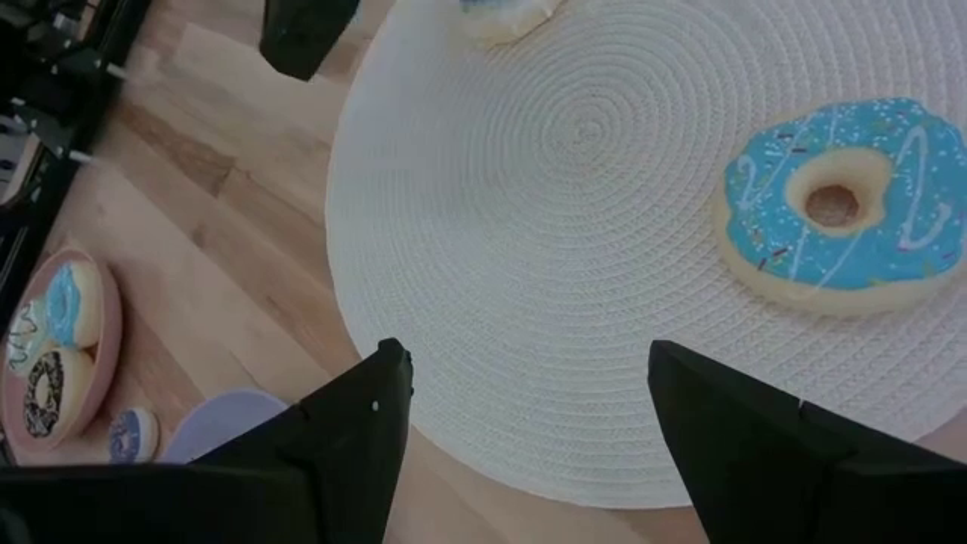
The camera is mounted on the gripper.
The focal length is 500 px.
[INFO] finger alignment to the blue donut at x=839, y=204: 0.129m right; 0.013m up.
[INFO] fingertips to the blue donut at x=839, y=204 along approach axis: 0.095m.
